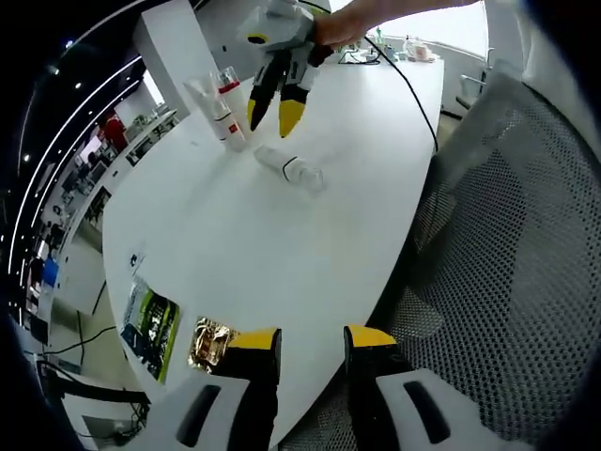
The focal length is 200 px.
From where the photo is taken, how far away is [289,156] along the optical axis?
24.3 cm

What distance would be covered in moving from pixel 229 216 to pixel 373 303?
204 millimetres

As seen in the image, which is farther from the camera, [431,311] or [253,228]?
[253,228]

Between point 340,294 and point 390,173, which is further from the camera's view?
point 390,173

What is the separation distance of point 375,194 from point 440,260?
0.10 metres

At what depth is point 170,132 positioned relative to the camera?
714 mm

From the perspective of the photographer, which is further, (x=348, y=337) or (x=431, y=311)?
(x=431, y=311)

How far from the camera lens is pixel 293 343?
0.15 metres

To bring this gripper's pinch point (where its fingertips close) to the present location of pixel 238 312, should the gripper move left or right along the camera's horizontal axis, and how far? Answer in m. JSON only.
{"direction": "left", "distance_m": 0.069}

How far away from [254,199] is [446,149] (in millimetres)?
278

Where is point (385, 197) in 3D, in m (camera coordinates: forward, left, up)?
(0.209, -0.085, 0.045)

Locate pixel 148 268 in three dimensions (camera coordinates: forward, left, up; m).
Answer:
(0.243, 0.264, -0.050)

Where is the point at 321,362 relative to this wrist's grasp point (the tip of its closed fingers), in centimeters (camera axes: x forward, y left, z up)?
(1.5, -1.2, -5.1)

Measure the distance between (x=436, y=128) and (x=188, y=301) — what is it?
0.47 metres

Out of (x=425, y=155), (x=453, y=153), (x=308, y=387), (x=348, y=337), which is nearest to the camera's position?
(x=348, y=337)

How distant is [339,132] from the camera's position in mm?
299

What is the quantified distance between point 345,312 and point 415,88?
0.61 meters

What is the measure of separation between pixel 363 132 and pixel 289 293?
0.902ft

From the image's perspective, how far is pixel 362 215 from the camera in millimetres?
204

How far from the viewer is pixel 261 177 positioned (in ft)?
0.91

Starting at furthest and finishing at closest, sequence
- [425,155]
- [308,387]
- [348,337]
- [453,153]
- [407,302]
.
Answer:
[425,155], [453,153], [407,302], [308,387], [348,337]

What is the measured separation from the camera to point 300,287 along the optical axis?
178 mm

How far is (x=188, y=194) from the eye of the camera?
0.31 meters

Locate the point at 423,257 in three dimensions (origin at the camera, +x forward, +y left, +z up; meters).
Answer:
(0.175, -0.113, -0.020)

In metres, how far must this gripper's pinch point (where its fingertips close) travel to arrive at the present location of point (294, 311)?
0.05

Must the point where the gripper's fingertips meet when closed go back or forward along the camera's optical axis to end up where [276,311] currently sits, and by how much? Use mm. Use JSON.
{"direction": "forward", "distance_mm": 47}

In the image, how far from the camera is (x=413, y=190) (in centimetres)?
20.6
